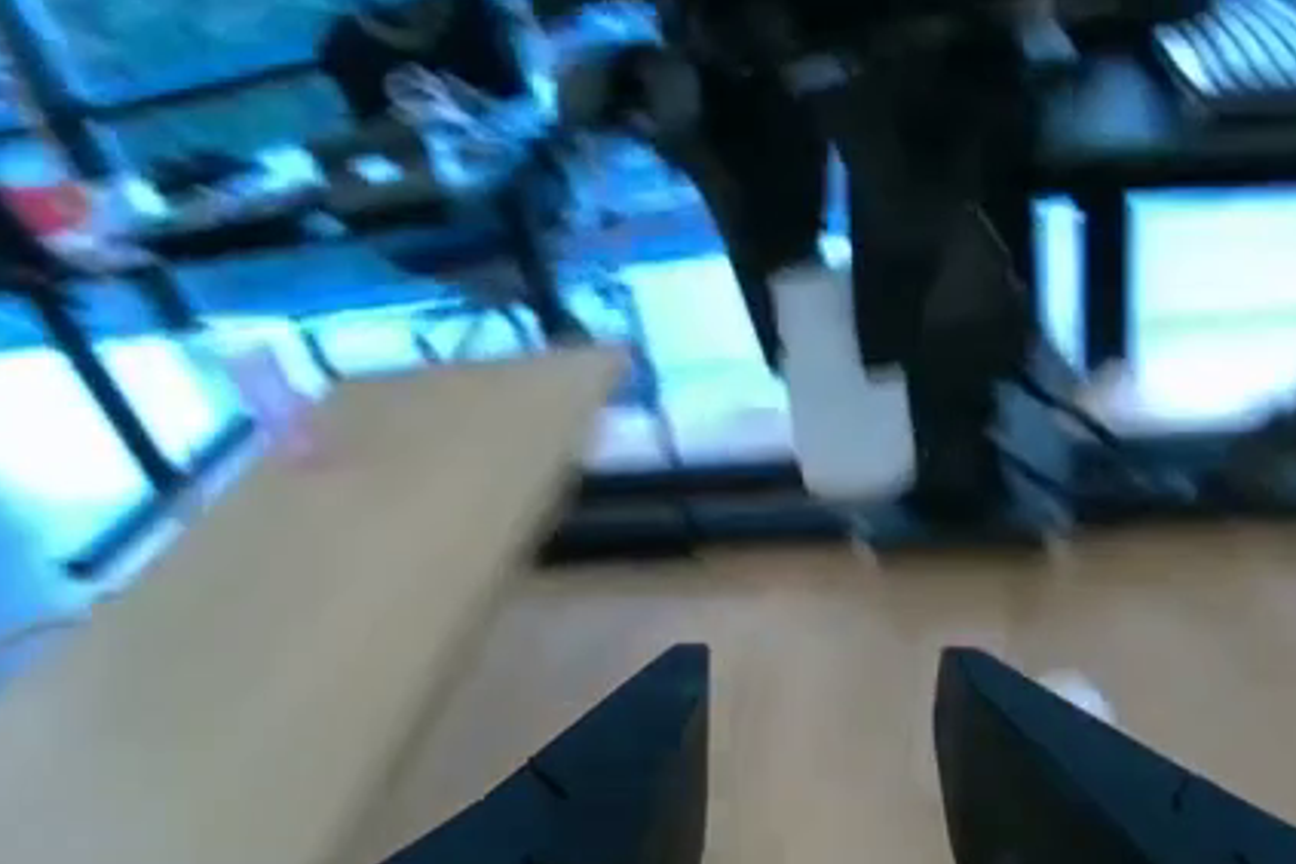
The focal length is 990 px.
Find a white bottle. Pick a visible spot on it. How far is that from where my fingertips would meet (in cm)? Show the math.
Where the fingertips would meet: pixel (830, 700), depth ~ 11.0 cm
White bottle: pixel (841, 396), depth ~ 27.8 cm
Ahead = object depth - fingertip depth = 27.8 - 11.0 = 16.8 cm
Right of the fingertips ~ 1.9 cm
Down from the fingertips ~ -5.6 cm
Distance = sqrt(ahead**2 + right**2 + down**2) = sqrt(16.8**2 + 1.9**2 + (-5.6)**2) = 17.8 cm
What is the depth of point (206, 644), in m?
0.383
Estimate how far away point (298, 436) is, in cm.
50.4
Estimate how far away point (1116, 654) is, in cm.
47.7
